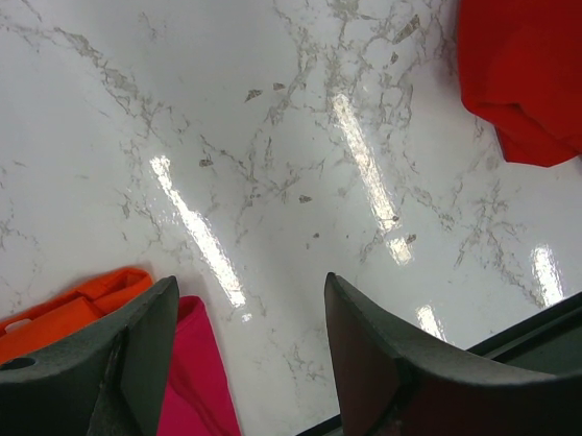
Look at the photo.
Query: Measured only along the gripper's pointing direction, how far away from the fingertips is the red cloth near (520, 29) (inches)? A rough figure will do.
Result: About 8 in
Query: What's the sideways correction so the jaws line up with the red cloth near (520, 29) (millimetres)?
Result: 177 mm right
